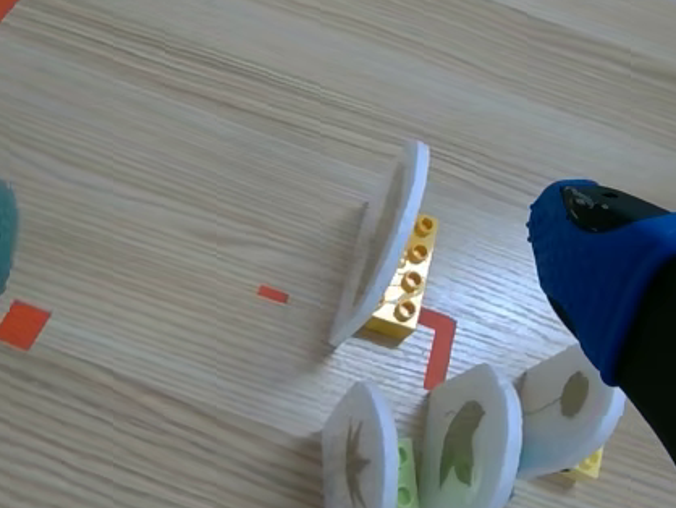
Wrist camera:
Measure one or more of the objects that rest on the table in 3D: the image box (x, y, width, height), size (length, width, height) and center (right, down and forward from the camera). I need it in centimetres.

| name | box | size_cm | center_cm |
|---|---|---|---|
| white rounded panel | [330, 141, 99, 205] | [7.7, 1.5, 10.3] | [1.5, 0.2, 29.9] |

